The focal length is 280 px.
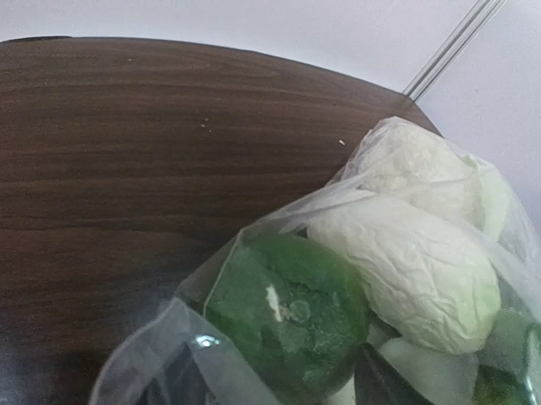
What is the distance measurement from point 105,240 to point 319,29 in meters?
0.39

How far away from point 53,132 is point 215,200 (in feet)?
0.40

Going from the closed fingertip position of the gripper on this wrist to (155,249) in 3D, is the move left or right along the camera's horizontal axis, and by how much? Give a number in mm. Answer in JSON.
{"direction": "left", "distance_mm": 65}

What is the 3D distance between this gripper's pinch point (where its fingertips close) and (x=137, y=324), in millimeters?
69

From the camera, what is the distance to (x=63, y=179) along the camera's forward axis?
132 millimetres

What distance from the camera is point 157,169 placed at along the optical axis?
0.17 m

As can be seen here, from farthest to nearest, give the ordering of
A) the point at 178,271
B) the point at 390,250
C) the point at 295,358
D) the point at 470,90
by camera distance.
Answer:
1. the point at 470,90
2. the point at 178,271
3. the point at 390,250
4. the point at 295,358

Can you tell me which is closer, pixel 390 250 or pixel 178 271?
pixel 390 250

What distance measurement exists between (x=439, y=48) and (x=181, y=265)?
623 mm

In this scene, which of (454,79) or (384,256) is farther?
(454,79)

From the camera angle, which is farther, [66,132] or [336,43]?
[336,43]

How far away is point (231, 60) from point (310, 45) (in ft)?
0.52

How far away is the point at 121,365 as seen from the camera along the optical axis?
9.9 cm

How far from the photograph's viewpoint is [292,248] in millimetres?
97

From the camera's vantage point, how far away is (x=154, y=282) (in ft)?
0.42

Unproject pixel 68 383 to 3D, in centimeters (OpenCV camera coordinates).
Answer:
(-9.0, 7.4, 8.4)

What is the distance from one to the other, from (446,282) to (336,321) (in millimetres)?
45

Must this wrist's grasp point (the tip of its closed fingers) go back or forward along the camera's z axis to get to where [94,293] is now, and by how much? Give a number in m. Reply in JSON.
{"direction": "forward", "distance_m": 0.019}

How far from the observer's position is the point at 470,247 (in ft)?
0.32

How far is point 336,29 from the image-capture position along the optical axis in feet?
1.19

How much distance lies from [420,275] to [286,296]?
50 mm

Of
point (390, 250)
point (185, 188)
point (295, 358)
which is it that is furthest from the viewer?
point (185, 188)

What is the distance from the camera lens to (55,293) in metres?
0.10

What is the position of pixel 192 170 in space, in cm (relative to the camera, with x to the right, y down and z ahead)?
(-5.5, -2.6, 17.7)

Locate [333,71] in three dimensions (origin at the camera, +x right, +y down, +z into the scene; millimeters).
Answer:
(86, -215, 396)

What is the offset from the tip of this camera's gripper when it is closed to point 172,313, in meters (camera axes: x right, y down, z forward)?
(-0.051, -0.005, 0.029)

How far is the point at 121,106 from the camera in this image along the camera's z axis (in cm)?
18.0
